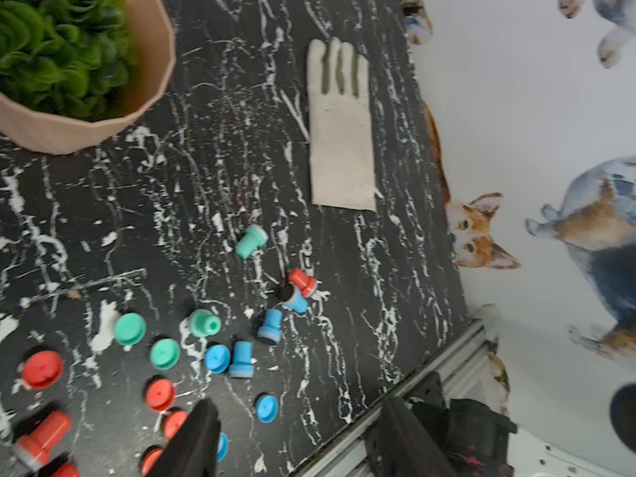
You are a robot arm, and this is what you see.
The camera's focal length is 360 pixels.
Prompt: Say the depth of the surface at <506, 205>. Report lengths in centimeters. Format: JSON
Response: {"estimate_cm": 69.8}

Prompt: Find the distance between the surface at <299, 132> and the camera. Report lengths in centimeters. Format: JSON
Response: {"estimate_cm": 49.1}

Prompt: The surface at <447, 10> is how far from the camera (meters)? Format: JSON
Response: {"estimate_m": 0.700}

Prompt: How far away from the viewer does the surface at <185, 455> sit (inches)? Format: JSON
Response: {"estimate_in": 2.9}

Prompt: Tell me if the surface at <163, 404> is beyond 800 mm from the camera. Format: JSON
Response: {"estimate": false}

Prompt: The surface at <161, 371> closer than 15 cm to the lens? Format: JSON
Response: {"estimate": false}

